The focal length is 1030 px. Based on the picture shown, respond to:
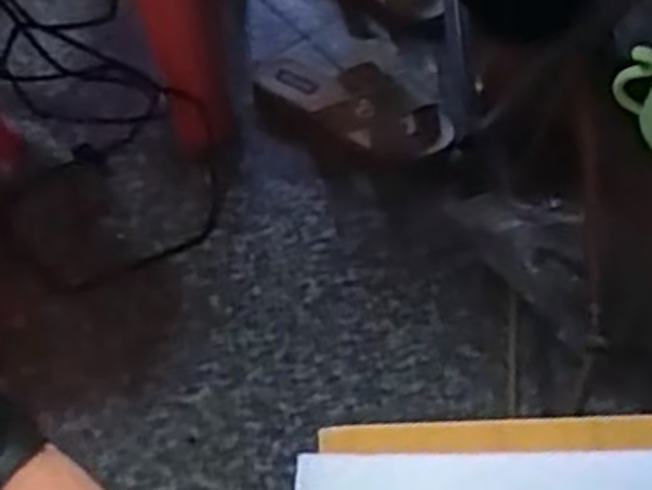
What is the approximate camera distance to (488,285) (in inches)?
44.05

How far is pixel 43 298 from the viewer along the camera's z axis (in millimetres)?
1181

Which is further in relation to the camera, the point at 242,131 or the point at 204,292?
the point at 242,131

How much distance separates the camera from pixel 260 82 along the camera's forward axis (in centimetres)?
134.5

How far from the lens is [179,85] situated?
125.6cm

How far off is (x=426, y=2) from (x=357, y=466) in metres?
1.16

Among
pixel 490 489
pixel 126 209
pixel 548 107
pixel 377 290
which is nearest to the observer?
pixel 490 489

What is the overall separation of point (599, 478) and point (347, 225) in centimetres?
81.6

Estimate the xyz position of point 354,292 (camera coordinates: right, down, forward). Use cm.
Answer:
(3.2, 5.2, 114.4)

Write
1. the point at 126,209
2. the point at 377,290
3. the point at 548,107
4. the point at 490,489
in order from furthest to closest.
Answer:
the point at 126,209 > the point at 377,290 > the point at 548,107 > the point at 490,489

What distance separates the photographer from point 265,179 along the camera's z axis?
1250 mm

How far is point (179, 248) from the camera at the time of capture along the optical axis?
1.19 meters

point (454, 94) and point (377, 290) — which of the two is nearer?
point (377, 290)

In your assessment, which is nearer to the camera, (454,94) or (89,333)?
(89,333)

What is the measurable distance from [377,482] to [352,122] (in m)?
0.87

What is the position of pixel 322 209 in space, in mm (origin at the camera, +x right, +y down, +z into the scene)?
(-3, -42, 1222)

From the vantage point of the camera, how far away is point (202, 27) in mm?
1213

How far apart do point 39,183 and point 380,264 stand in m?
0.42

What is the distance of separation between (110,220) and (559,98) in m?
0.53

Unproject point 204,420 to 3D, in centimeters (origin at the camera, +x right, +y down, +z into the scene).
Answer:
(-11.5, 16.7, 104.1)

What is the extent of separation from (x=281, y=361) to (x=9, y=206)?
0.39 metres

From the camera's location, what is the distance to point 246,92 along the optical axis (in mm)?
1308

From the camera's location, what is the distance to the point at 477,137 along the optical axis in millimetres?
1169
